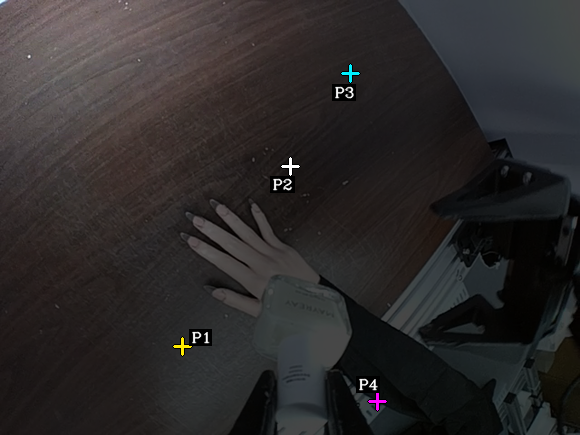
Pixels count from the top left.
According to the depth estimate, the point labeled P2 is 365 millimetres from the camera.
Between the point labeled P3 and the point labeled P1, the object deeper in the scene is the point labeled P3.
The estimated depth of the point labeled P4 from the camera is 388 millimetres.
